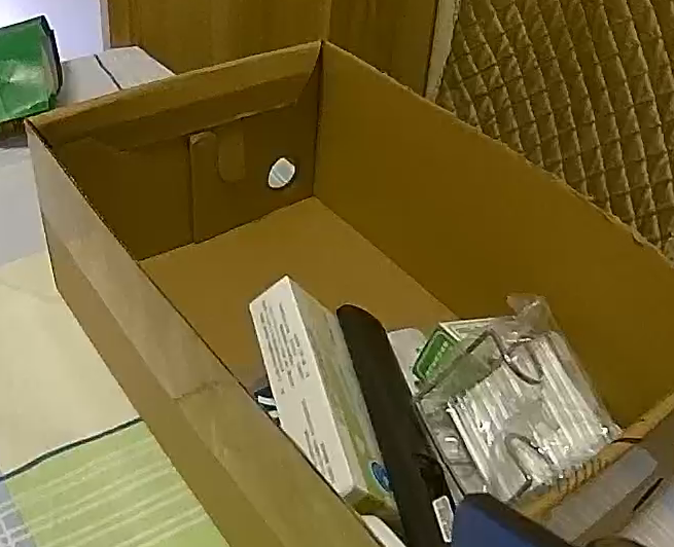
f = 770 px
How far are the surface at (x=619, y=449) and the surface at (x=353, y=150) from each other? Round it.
0.32 m

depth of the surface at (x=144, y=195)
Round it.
0.48 m

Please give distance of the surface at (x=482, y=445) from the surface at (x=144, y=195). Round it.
0.27 m

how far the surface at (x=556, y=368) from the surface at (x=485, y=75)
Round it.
0.68 m

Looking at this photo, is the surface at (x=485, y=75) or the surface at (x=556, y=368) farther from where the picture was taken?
the surface at (x=485, y=75)

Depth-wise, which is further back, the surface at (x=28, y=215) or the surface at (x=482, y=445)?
the surface at (x=28, y=215)

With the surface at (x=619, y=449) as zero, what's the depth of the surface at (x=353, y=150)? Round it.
0.27 m

